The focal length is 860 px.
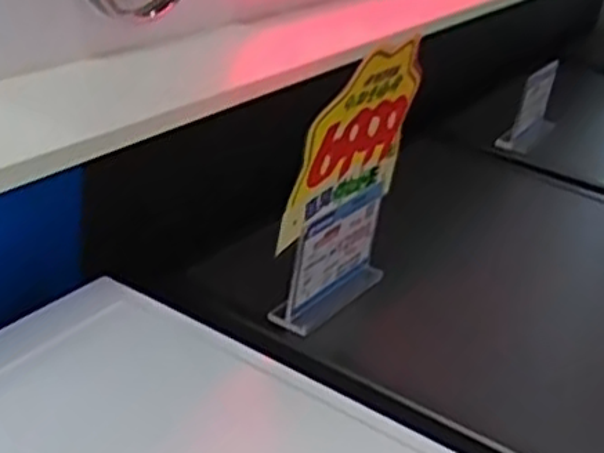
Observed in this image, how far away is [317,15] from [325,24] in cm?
2.2

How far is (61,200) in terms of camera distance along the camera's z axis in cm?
77.0

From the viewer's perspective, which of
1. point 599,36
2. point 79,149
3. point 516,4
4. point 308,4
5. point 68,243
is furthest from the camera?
point 599,36

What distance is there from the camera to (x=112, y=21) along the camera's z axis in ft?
2.551

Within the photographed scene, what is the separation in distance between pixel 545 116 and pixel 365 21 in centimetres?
45.4

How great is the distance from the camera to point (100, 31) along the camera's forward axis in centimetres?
77.3

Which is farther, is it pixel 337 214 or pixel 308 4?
pixel 308 4

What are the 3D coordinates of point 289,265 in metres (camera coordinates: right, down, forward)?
(-0.011, 0.035, 0.777)

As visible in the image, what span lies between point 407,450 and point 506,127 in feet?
2.589

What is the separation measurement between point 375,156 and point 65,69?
0.297 m

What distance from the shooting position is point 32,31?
0.723 metres

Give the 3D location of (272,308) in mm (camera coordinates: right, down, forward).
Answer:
(-27, 76, 802)

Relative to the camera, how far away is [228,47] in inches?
38.17

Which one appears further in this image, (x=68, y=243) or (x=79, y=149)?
(x=68, y=243)

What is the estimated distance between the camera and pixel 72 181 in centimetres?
78.4

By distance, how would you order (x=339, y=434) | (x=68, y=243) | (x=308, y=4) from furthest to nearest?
1. (x=308, y=4)
2. (x=68, y=243)
3. (x=339, y=434)

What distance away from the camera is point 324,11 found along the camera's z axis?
107.0 centimetres

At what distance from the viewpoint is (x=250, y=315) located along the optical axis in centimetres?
81.2

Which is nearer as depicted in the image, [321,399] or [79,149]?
[321,399]

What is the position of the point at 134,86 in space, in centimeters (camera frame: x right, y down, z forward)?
(-16.6, -13.9, 85.5)

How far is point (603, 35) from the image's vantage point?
2197 mm

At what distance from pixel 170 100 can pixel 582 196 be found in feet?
2.023

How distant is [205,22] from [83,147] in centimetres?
25.2
